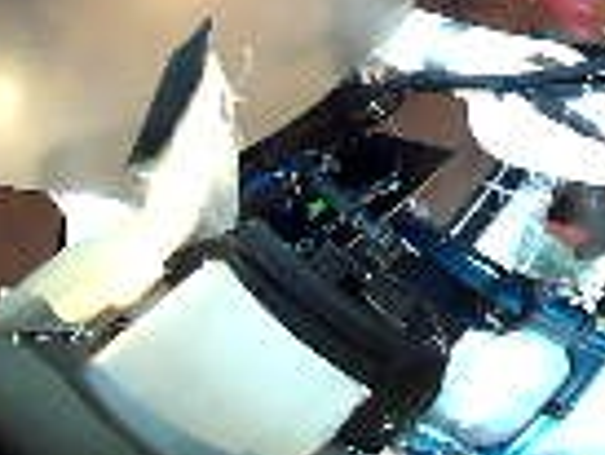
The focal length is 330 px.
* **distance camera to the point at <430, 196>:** 264 cm
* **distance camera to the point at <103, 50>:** 25 cm
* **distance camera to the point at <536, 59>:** 28 cm
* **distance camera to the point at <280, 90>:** 35 cm
